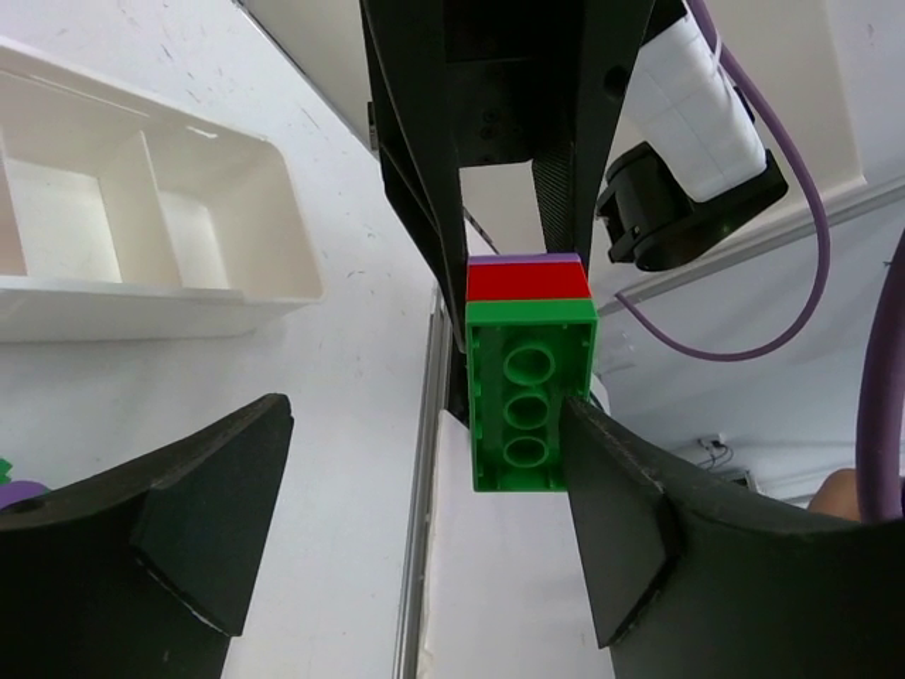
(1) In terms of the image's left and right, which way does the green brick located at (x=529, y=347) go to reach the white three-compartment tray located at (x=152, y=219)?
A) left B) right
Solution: A) left
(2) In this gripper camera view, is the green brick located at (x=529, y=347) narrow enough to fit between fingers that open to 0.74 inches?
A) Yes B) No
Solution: B) No
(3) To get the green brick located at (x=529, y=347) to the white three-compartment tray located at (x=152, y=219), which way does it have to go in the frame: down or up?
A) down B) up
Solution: B) up
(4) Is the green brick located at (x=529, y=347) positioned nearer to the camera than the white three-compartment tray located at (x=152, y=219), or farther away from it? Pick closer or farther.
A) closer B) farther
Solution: A) closer
